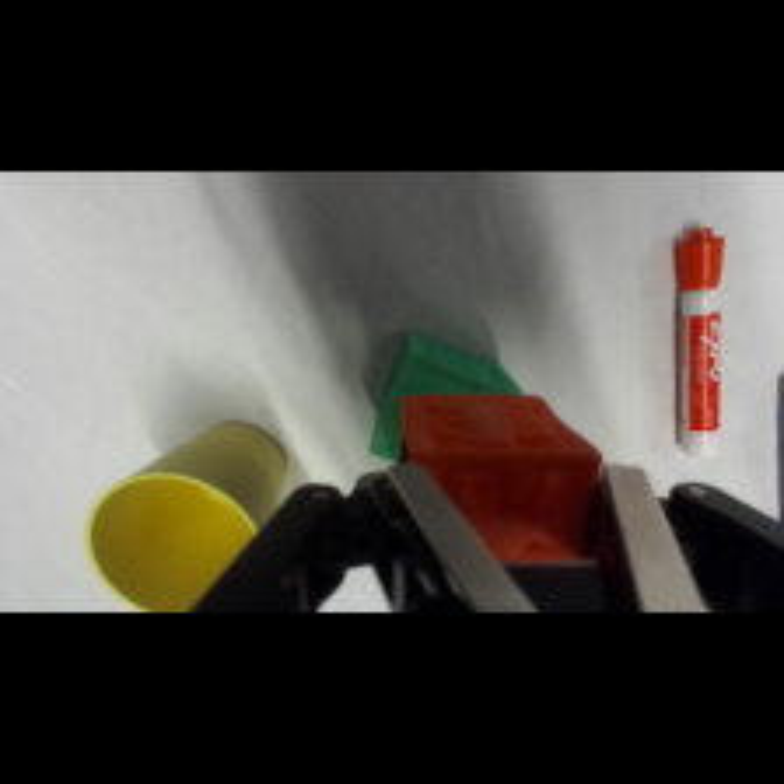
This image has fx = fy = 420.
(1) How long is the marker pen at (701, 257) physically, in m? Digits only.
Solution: 0.120
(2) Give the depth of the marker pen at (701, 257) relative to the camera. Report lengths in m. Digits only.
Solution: 0.211
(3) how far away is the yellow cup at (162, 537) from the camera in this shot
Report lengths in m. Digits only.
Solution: 0.228
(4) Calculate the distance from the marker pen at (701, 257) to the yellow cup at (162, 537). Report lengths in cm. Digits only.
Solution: 31.4
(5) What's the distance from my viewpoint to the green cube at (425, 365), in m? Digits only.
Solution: 0.193
